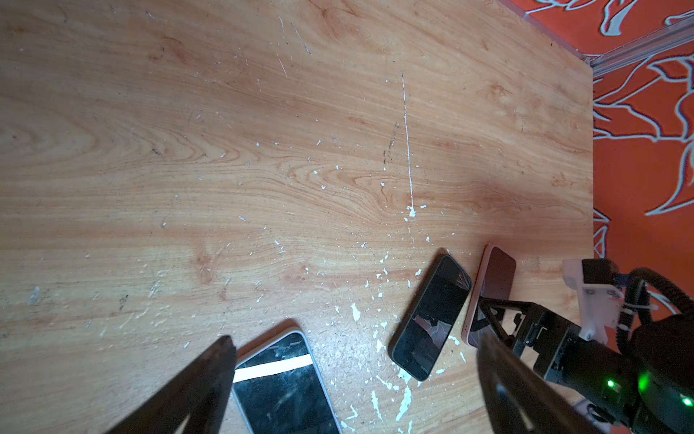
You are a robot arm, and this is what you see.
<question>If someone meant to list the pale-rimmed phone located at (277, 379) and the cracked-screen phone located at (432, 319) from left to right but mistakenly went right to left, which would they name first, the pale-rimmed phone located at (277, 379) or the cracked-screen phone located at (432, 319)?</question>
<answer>the cracked-screen phone</answer>
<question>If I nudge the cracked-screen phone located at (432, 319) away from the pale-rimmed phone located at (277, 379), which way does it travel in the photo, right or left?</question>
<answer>right</answer>
